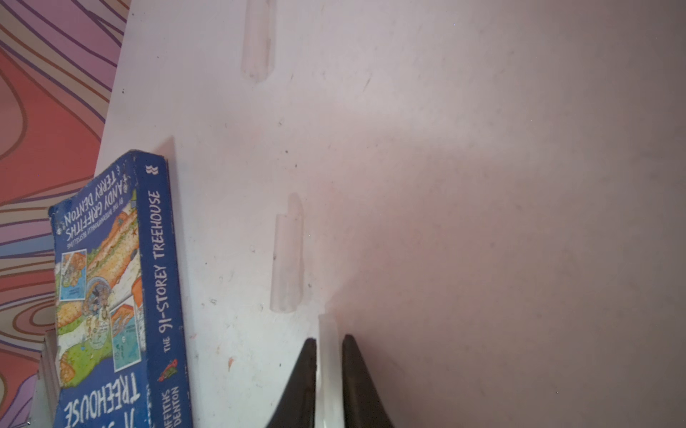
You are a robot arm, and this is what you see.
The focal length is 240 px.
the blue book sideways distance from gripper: left by 143 millimeters
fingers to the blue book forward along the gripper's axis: 39 millimeters
